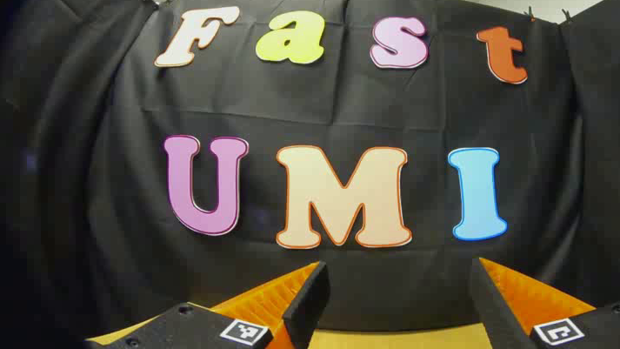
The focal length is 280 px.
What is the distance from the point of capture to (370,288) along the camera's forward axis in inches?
17.54

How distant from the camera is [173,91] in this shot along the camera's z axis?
0.493 meters

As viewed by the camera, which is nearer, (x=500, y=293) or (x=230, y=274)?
(x=500, y=293)

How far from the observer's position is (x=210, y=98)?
0.483 meters

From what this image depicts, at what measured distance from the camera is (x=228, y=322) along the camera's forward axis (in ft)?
0.247

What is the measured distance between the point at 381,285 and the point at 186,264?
1.284 ft

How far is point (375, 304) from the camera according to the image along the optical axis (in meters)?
0.448

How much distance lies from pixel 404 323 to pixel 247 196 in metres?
0.385

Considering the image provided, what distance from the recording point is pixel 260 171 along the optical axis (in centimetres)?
46.7

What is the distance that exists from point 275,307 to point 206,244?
0.457m

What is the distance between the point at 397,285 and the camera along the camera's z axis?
17.22 inches

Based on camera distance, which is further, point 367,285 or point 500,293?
point 367,285

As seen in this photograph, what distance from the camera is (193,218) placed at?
0.497 meters

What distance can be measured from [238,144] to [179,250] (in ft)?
0.942

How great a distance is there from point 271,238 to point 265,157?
154 millimetres

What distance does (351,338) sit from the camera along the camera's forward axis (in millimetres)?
458

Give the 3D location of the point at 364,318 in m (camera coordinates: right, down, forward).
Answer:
(0.077, 0.306, 0.453)

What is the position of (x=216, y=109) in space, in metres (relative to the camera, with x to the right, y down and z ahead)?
(-0.177, -0.125, 0.480)

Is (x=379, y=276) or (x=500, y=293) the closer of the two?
(x=500, y=293)

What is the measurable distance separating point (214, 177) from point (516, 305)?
47.9cm

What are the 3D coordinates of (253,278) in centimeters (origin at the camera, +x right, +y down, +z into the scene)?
(-11.9, 21.9, 48.7)
